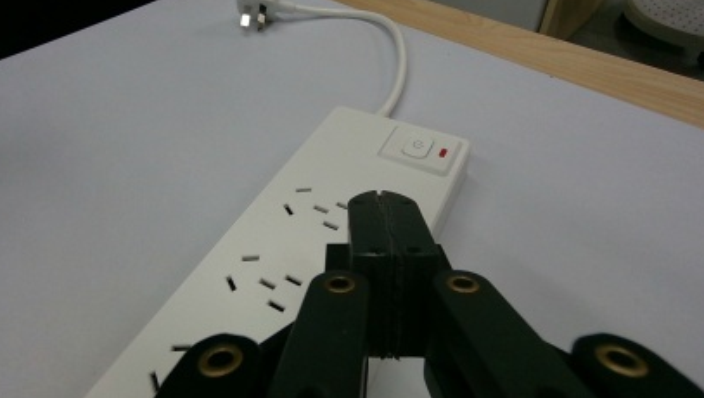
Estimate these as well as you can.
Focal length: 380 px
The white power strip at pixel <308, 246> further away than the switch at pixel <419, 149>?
No

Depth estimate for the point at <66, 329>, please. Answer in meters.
Around 0.173 meters

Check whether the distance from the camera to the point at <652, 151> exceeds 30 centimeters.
No

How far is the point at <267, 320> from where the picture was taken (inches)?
Around 5.7 inches

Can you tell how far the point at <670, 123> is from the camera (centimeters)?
Around 23.9 centimeters

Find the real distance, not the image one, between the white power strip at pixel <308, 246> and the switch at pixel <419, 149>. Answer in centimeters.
Around 7.9 centimeters

